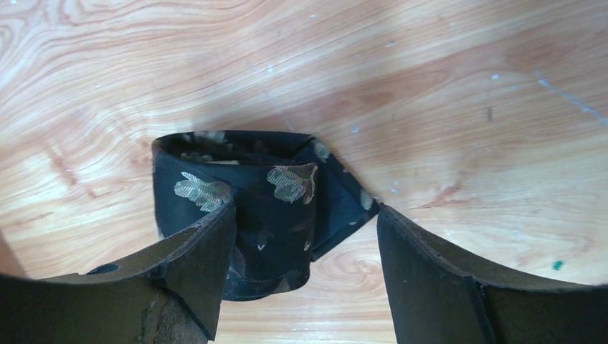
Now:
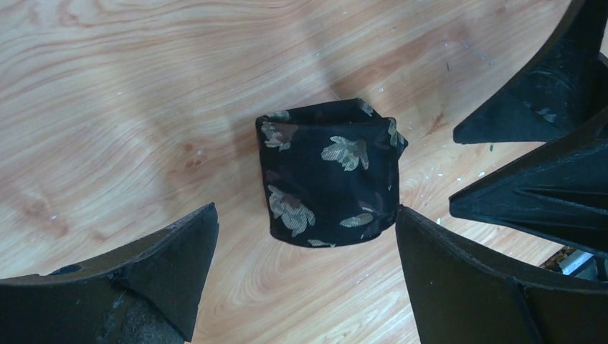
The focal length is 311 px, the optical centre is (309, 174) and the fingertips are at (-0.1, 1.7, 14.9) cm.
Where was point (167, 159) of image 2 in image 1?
[130, 150]
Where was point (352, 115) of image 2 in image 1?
[298, 154]
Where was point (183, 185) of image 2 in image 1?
[142, 176]
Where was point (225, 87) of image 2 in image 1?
[173, 94]
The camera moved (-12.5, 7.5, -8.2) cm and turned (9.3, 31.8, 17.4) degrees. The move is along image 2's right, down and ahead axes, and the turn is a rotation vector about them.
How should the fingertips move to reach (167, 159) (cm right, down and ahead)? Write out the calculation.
In image 1: (130, 150)
Lens distortion: small
Corrected for the turn = (130, 150) rotated by (-9.3, -31.8, -17.4) degrees = (-264, 347)
Parallax in x = -264 - 167 = -431 px
Pixels from centre = -264 - 309 = -573 px
Depth = (focal length * move right - pixels from centre * move ahead) / parallax = (311 * (-12.5) - (-573) * (-8.2)) / (-431) = (-3887.5 - 4698.6) / (-431) = -8586.1 / (-431) = 19.9 cm
Right of the camera = (x - centre x) * depth / focal length = (167 - 309) * 19.9 / 311 = -9.1 cm
Down from the camera = (y - centre y) * depth / focal length = (159 - 174) * 19.9 / 311 = -1.0 cm
Offset = (right, down, depth) - fingertips = (-9.1, -1.0, 19.9) - (-0.1, 1.7, 14.9) = (-9.0, -2.7, 5.0) cm
Between the fingers? no
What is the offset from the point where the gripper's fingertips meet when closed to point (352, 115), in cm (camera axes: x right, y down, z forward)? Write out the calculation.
In image 1: (298, 154)
Lens distortion: small
Corrected for the turn = (298, 154) rotated by (-9.3, -31.8, -17.4) degrees = (104, 242)
Parallax in x = 104 - 352 = -248 px
Pixels from centre = 104 - 309 = -205 px
Depth = (focal length * move right - pixels from centre * move ahead) / parallax = (311 * (-12.5) - (-205) * (-8.2)) / (-248) = (-3887.5 - 1681) / (-248) = -5568.5 / (-248) = 22.5 cm
Right of the camera = (x - centre x) * depth / focal length = (352 - 309) * 22.5 / 311 = 3.1 cm
Down from the camera = (y - centre y) * depth / focal length = (115 - 174) * 22.5 / 311 = -4.3 cm
Offset = (right, down, depth) - fingertips = (3.1, -4.3, 22.5) - (-0.1, 1.7, 14.9) = (3.2, -6.0, 7.6) cm
Between the fingers? no
